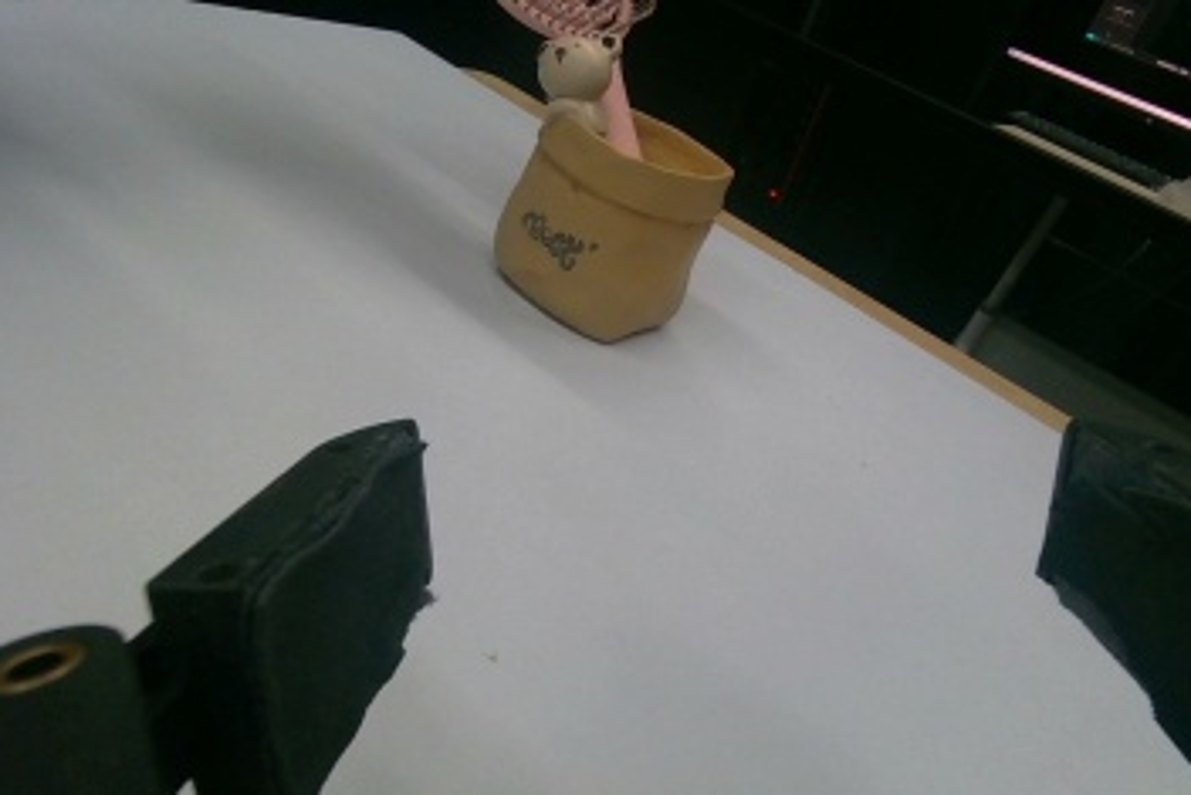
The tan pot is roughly 3 in across.
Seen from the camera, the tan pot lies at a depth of 11 in.
